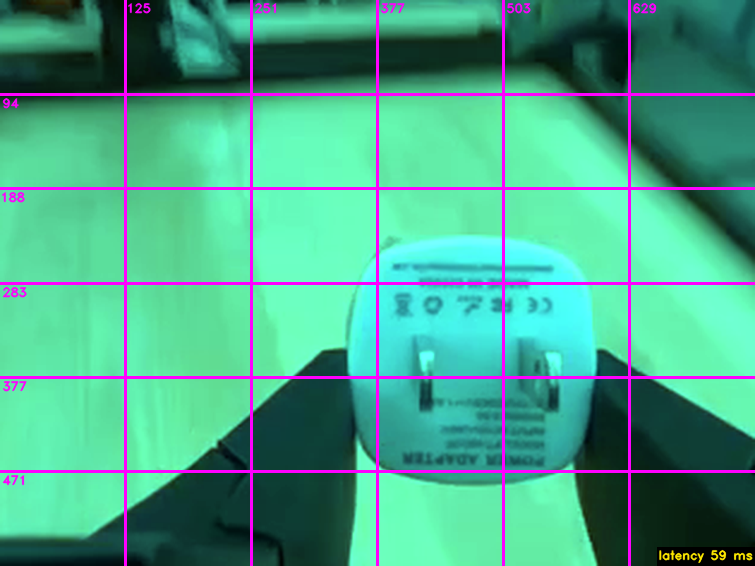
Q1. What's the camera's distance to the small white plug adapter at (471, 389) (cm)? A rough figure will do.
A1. 9 cm

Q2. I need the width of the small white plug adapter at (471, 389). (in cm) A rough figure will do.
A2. 3 cm

